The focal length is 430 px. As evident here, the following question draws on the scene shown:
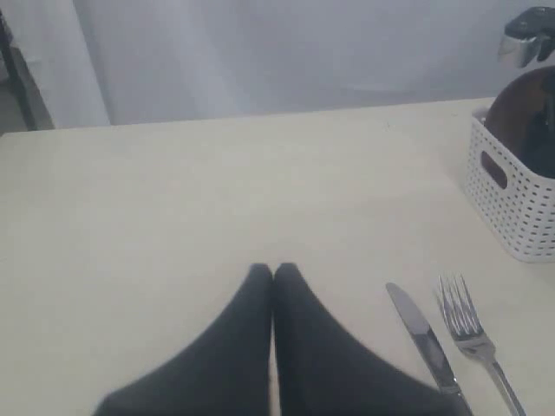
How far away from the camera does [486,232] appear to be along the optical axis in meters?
0.440

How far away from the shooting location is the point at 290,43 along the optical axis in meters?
0.682

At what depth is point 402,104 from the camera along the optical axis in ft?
2.492

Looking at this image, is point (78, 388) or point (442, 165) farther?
point (442, 165)

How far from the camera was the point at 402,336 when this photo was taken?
0.340 metres

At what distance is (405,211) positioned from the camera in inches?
18.68

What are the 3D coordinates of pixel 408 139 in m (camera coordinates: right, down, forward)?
(0.192, -0.072, 0.618)

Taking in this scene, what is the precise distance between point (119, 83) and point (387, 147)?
43.3 cm

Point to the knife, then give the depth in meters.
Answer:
(423, 334), 0.341 meters

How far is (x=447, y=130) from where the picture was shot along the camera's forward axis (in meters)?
0.634

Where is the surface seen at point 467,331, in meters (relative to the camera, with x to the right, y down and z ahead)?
(0.151, 0.112, 0.340)

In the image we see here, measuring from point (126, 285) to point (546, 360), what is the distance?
352 mm

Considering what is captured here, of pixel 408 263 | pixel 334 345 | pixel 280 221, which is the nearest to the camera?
pixel 334 345

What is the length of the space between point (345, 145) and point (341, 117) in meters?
0.096

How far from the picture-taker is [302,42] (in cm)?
68.2

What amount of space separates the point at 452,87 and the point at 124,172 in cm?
56.3

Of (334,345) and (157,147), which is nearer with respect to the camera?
(334,345)

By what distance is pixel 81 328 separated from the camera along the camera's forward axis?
1.188 feet
